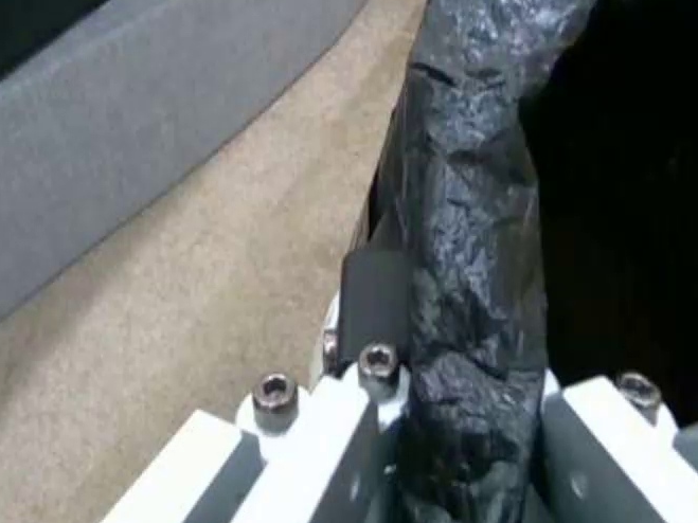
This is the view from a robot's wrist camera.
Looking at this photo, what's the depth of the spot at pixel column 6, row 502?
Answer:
454 millimeters
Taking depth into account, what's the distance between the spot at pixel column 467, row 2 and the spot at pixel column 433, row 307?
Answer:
50 millimeters
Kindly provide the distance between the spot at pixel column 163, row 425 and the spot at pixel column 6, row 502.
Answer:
131 millimeters
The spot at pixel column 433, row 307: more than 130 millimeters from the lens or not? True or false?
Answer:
False
